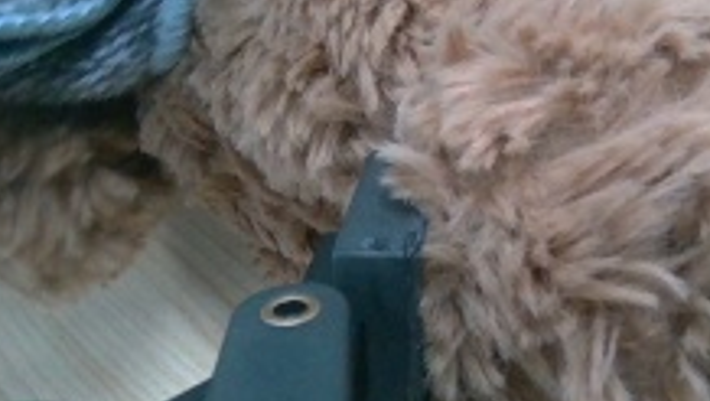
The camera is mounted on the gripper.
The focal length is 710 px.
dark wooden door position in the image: no dark wooden door visible
